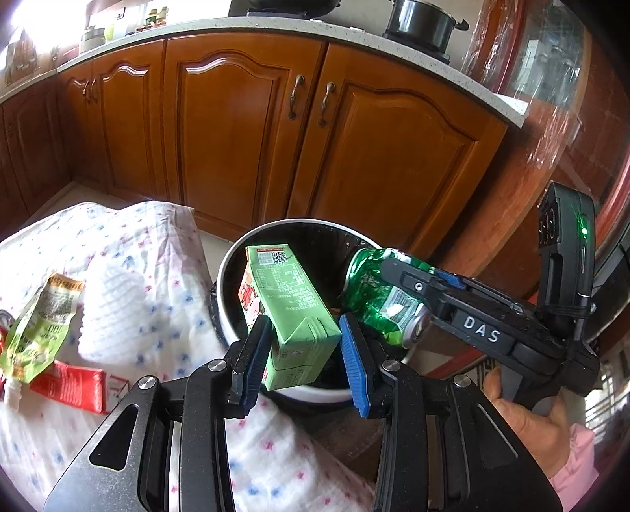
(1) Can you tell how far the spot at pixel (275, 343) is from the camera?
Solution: approx. 11.1 cm
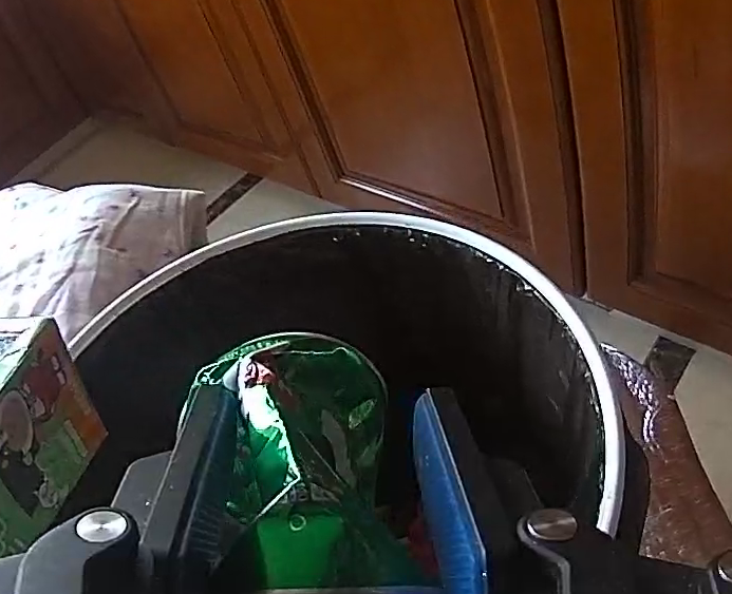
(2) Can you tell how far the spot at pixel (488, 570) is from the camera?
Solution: approx. 7.9 cm
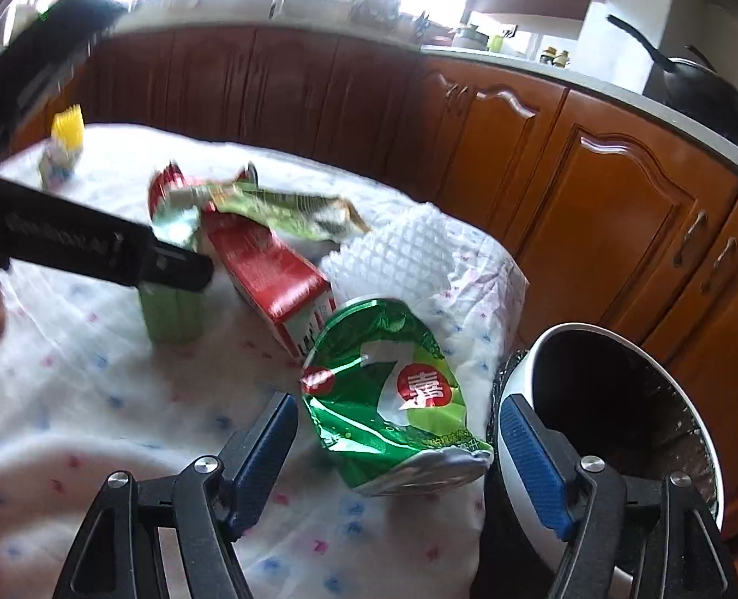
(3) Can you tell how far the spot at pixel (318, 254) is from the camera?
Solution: approx. 22.2 cm
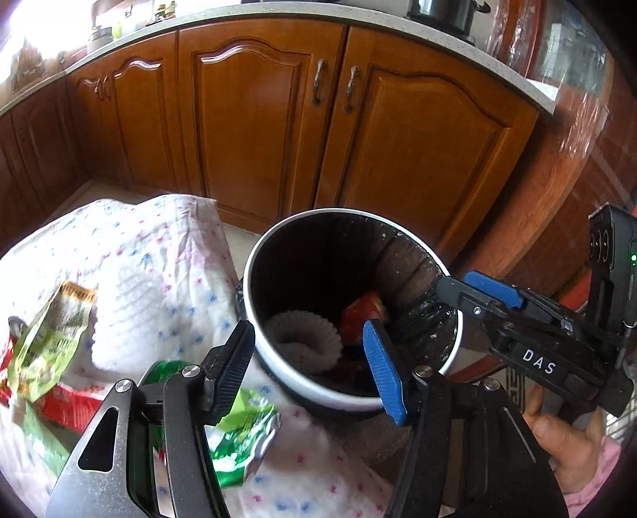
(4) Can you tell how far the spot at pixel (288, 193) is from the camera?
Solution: approx. 68.2 cm
